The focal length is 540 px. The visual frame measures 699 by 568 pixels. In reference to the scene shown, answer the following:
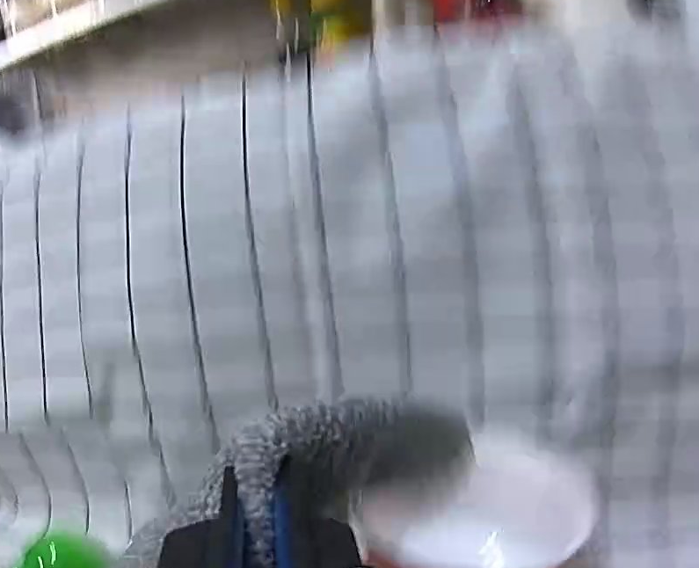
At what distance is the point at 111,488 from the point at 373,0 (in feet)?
2.256

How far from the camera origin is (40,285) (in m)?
0.385

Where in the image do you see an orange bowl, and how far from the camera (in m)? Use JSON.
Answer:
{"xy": [480, 550], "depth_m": 0.244}

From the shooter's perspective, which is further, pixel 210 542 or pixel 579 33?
pixel 579 33

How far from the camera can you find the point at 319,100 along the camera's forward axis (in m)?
0.363

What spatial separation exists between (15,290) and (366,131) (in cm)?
30.7

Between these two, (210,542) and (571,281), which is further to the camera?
(571,281)

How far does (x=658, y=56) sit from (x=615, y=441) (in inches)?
10.81

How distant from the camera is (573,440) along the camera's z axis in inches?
13.37

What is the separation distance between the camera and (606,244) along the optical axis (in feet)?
1.080

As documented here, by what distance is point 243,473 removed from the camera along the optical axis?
109 mm

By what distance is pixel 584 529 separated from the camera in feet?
0.822

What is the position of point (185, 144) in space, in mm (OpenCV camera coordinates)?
(-114, -102, 369)

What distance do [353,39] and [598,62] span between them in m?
0.456

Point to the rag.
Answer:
[322,445]

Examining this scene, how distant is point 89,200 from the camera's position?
380 millimetres

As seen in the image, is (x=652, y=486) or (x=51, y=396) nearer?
(x=652, y=486)

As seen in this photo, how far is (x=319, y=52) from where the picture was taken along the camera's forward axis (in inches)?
28.88

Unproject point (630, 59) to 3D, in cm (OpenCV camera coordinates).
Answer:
(21.0, -16.5, 33.2)
